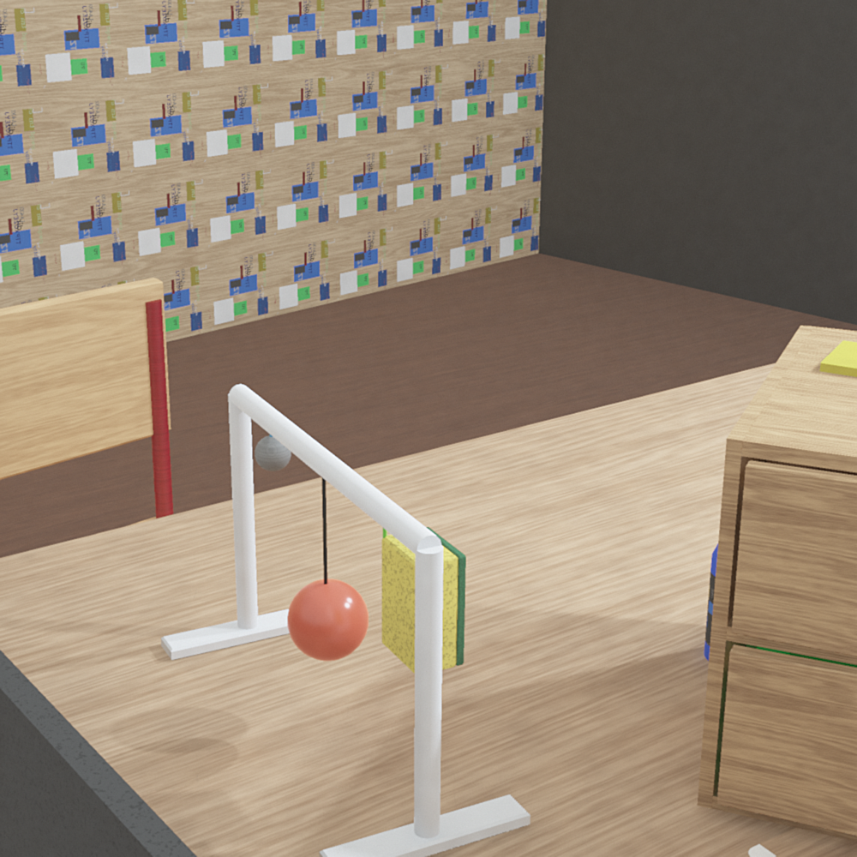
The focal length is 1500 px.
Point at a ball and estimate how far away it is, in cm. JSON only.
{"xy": [272, 454], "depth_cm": 126.8}
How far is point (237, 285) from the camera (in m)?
5.083
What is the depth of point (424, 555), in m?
1.025
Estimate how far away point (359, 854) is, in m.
1.084
